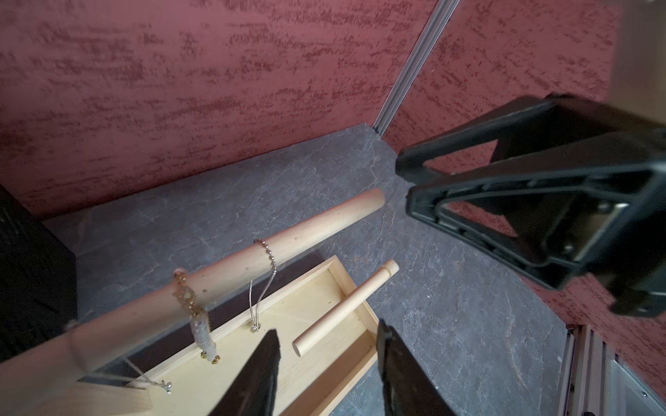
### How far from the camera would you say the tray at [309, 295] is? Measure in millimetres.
383

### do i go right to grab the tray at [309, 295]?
no

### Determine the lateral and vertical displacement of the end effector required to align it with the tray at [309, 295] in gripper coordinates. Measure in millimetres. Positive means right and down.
(-33, 206)

